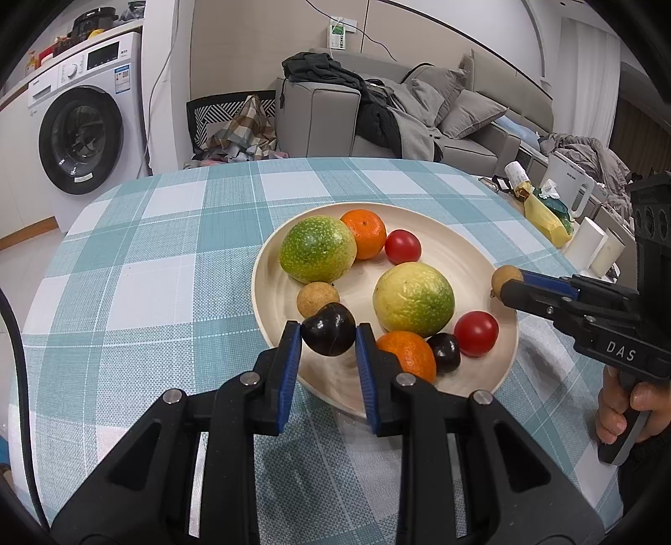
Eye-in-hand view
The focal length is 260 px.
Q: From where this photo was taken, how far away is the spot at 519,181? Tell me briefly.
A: 0.593 meters from the camera.
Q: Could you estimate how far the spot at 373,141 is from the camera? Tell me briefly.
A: About 0.907 meters.
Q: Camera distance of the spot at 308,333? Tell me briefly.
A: Close to 0.116 meters.
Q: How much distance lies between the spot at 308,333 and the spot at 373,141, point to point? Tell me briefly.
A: roughly 0.952 meters
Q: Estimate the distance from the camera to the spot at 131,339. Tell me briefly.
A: 0.135 meters.
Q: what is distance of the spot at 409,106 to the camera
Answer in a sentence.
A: It's 1.009 meters away.
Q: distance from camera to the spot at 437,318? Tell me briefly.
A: Approximately 0.135 meters.
